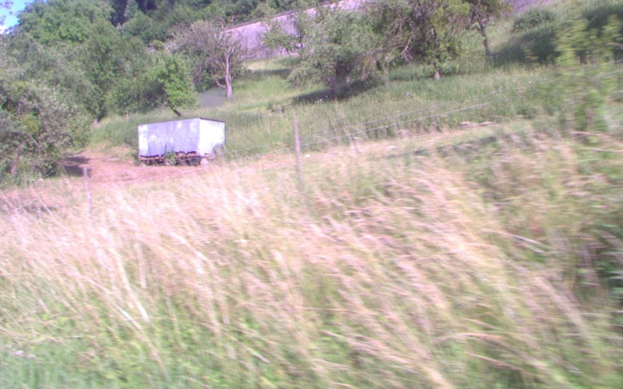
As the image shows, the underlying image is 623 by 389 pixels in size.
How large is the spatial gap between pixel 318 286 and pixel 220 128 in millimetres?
29582

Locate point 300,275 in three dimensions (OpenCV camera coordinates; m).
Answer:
(-0.07, 0.55, 4.00)

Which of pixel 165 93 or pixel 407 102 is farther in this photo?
pixel 165 93

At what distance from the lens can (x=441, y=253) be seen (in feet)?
15.4

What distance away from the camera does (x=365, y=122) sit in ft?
97.5

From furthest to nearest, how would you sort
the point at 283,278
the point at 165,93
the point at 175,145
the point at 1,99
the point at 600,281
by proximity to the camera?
the point at 165,93
the point at 175,145
the point at 1,99
the point at 283,278
the point at 600,281

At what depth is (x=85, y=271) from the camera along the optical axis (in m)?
5.95

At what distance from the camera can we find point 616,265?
3.56 metres

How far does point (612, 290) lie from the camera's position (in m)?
3.60

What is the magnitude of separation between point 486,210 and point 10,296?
16.8ft

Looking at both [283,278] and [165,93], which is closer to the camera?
[283,278]

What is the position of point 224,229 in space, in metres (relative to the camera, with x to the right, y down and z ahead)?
(-0.90, 0.35, 5.96)

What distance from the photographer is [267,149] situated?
32.9 meters

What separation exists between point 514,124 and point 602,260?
19.3m

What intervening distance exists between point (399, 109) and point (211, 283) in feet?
79.4

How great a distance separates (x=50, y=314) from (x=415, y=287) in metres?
3.41

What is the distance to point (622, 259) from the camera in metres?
3.59

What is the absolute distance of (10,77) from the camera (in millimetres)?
15692

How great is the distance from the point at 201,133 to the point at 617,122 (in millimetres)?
28019

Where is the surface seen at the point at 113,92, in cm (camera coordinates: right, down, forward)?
(-1626, -813, 4866)

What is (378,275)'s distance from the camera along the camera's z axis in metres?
4.05

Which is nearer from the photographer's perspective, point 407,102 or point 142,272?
point 142,272

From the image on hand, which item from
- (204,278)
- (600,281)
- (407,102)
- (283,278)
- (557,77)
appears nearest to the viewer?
(600,281)
